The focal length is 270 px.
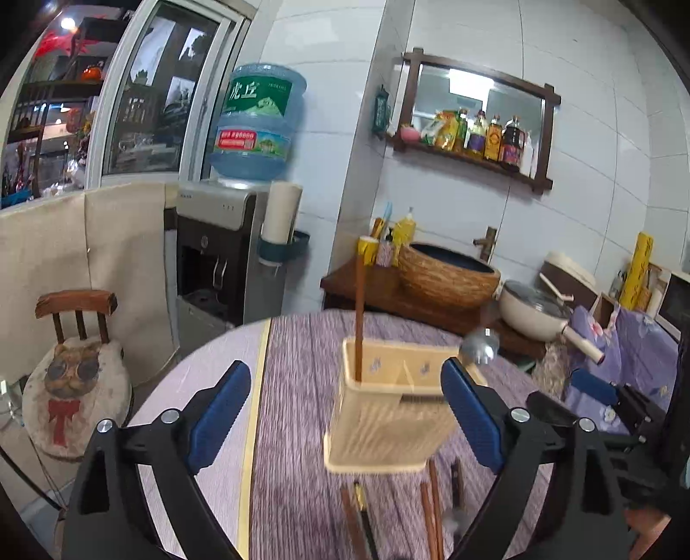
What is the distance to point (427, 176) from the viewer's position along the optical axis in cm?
104.6

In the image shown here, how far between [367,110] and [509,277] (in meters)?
0.918

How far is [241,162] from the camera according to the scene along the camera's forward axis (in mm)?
663

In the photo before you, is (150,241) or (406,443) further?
(150,241)

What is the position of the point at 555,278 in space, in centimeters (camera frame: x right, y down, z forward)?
(80.2, -4.2, 77.9)

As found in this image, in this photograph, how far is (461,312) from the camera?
2.627ft

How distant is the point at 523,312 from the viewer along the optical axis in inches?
26.23

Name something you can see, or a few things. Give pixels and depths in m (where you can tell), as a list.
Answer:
- cream slotted utensil basket (384, 413): 0.213 m
- metal spoon (478, 344): 0.260 m
- cat cushion (73, 384)

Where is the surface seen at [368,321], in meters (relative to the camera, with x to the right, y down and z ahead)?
(0.053, 0.076, 0.626)

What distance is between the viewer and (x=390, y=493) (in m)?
0.236

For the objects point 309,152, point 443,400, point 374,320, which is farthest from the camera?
point 309,152

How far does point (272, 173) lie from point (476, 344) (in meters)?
0.747

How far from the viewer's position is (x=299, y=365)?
42.8 centimetres

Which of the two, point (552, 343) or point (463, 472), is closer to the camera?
point (463, 472)

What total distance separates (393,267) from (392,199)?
0.313 m

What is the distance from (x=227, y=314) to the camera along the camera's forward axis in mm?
786

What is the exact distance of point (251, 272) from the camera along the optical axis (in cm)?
74.7

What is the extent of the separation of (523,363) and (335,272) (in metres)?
0.734
